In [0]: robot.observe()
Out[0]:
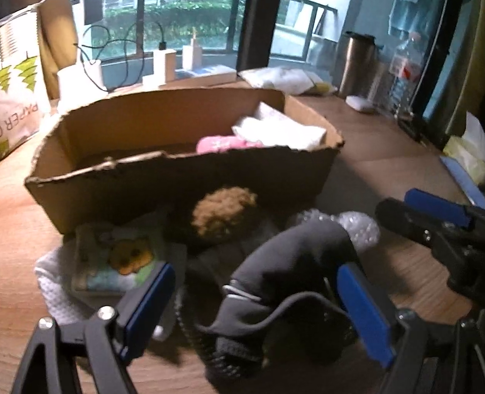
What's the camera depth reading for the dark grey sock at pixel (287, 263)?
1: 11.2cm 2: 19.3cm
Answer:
1
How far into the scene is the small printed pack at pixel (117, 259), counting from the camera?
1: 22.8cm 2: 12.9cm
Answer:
2
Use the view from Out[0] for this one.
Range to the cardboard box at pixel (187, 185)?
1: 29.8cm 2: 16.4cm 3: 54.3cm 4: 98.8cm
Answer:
2
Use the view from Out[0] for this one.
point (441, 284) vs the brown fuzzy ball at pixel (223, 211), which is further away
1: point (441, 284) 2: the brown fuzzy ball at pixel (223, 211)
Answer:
1
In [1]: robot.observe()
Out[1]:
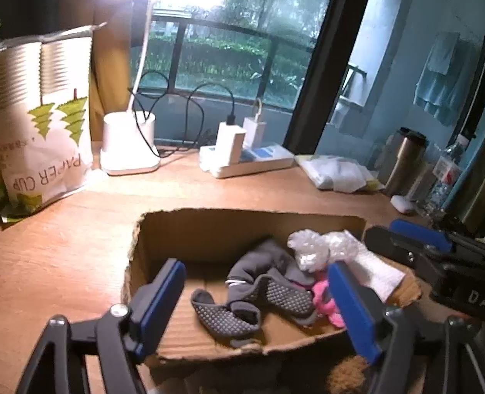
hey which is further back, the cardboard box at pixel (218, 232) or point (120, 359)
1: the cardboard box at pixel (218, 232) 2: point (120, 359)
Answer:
1
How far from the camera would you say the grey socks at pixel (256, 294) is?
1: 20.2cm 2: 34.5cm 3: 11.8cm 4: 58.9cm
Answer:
1
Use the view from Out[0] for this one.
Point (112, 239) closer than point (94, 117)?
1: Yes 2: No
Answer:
1
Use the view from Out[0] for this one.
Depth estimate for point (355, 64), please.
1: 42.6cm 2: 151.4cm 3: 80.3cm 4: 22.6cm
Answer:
1
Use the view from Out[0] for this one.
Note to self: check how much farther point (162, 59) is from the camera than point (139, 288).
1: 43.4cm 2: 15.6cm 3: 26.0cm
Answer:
3
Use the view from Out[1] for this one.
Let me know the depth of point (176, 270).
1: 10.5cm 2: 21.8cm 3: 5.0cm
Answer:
1
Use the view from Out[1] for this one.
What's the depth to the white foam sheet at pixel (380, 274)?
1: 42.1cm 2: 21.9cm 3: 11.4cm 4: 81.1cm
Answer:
2
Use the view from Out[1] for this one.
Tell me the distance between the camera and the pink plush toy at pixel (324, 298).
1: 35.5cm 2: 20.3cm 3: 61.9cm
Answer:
2
